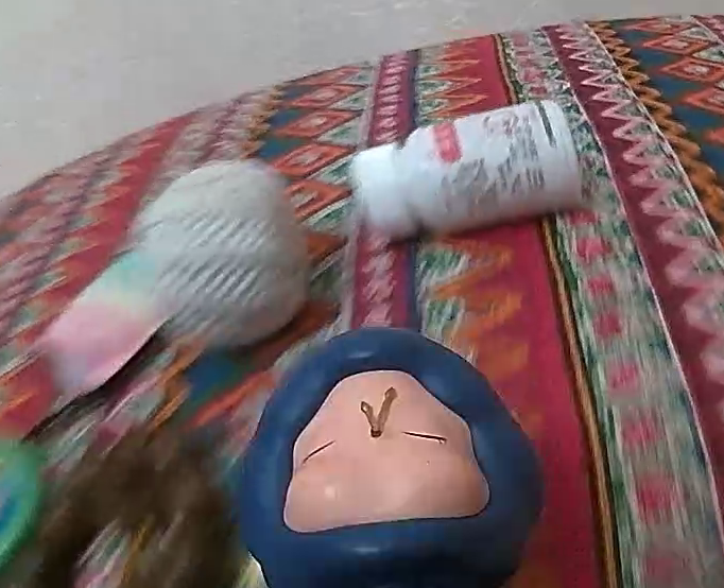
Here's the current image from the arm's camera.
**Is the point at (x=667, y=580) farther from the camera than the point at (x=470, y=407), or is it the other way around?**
Of the point at (x=667, y=580) and the point at (x=470, y=407), the more remote from the camera is the point at (x=667, y=580).

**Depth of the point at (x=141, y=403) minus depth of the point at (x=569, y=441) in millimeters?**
Depth-wise, the point at (x=141, y=403) exceeds the point at (x=569, y=441) by 66 mm.

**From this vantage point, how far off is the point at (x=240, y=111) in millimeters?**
The point at (x=240, y=111) is at a depth of 419 mm.

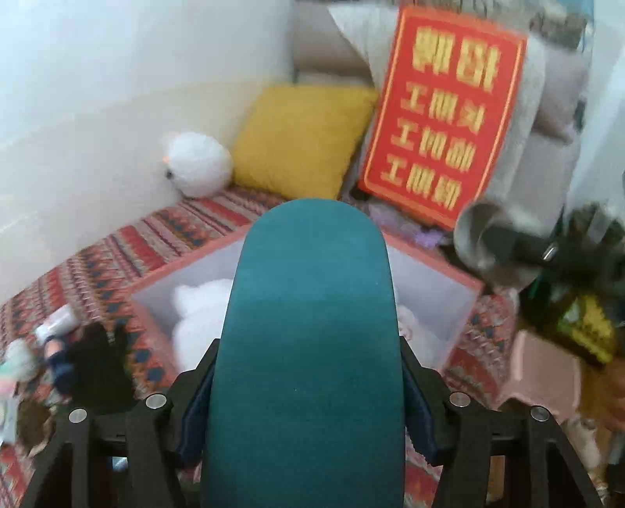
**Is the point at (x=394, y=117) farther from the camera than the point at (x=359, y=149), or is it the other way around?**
Of the point at (x=394, y=117) and the point at (x=359, y=149), the more remote from the camera is the point at (x=359, y=149).

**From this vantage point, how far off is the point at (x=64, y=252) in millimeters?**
The point at (x=64, y=252) is at a depth of 508 mm.

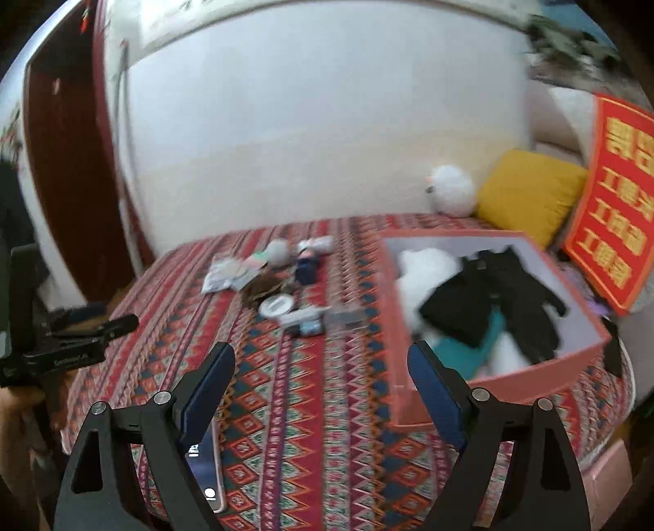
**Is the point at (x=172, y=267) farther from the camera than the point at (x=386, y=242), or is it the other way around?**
Of the point at (x=172, y=267) and the point at (x=386, y=242), the more remote from the camera is the point at (x=172, y=267).

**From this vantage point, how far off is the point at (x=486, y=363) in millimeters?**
The point at (x=486, y=363) is at a depth of 250 mm.

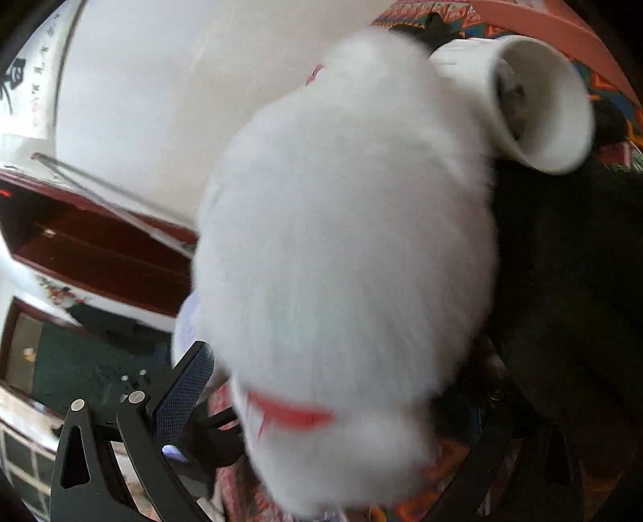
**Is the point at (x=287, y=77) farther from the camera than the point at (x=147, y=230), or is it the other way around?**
Of the point at (x=287, y=77) and the point at (x=147, y=230), the more remote from the camera is the point at (x=147, y=230).

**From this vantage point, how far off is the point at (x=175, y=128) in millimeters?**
The point at (x=175, y=128) is at a depth of 524 mm.

